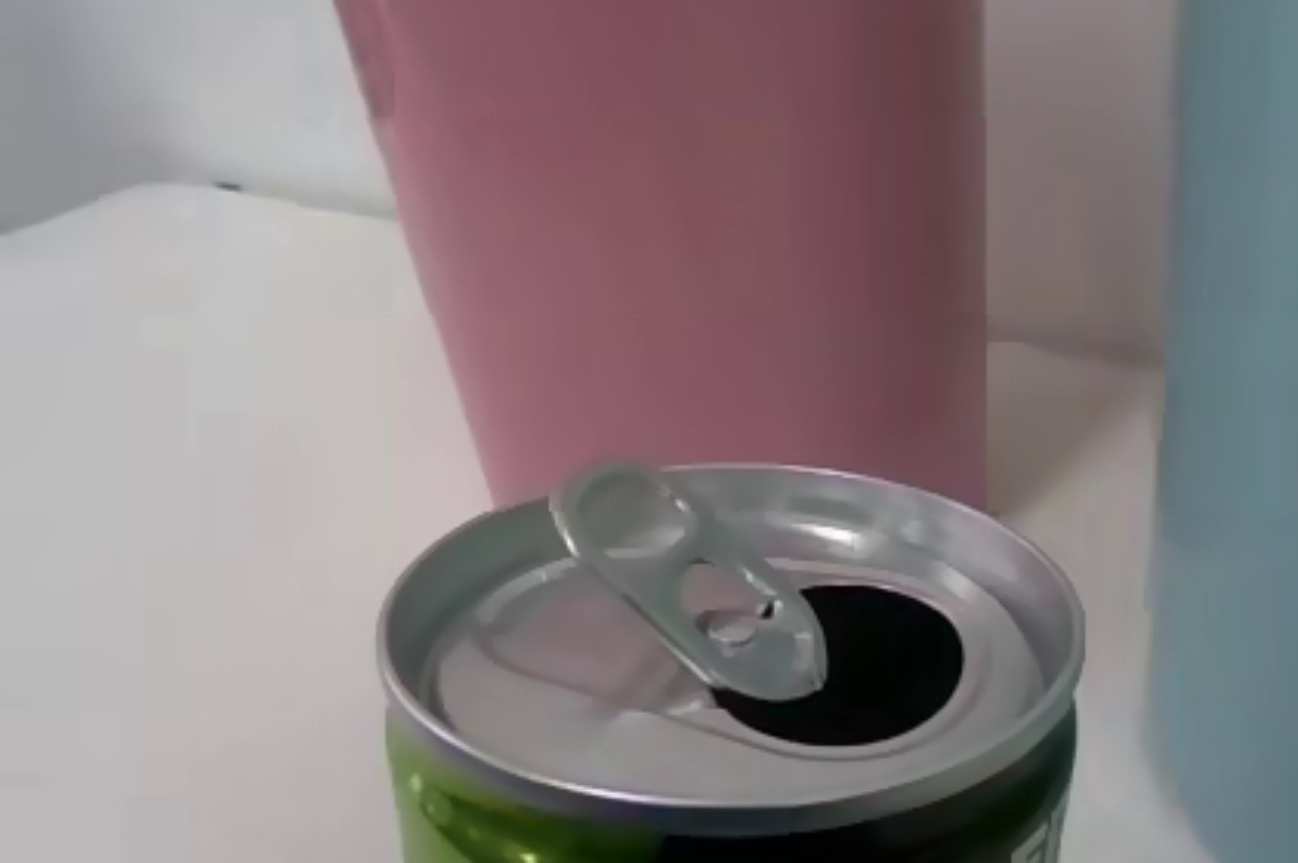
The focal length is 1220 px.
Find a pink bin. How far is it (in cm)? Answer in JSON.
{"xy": [670, 50], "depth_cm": 23.7}
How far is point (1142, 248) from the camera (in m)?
0.403
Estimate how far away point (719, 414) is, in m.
0.283
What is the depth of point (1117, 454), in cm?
37.6
